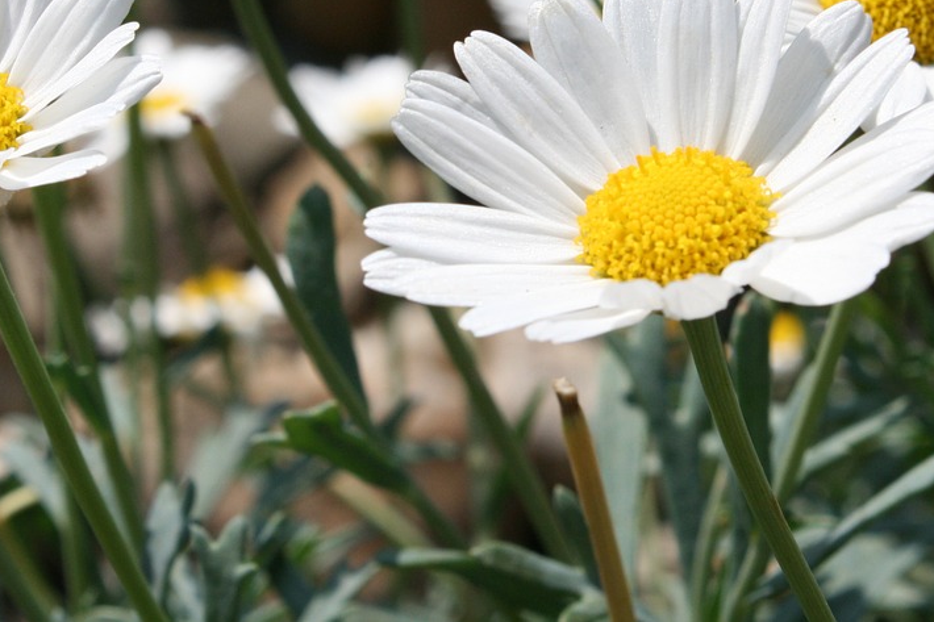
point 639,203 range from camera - 0.168 m
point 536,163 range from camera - 0.173 m
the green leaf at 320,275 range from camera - 0.211 m
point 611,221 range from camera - 0.169 m
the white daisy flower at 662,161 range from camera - 0.172 m
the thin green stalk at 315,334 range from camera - 0.202 m
